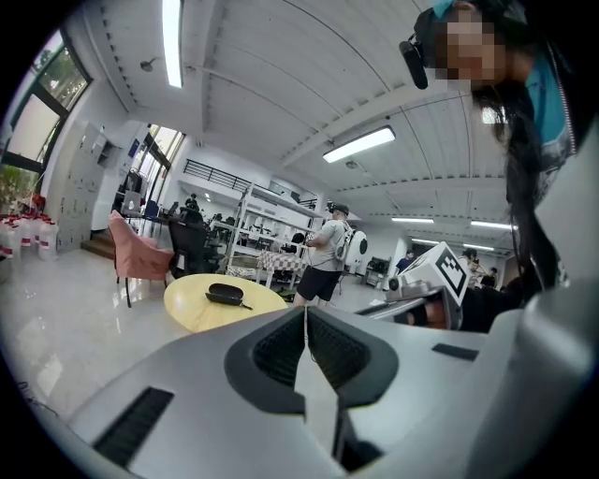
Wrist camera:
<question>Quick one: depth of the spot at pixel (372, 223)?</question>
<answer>~5.80 m.</answer>
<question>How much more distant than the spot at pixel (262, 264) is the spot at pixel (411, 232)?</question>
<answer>~2.90 m.</answer>
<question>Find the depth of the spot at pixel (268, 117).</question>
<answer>~1.85 m.</answer>
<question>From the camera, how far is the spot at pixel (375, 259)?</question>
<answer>~5.50 m.</answer>
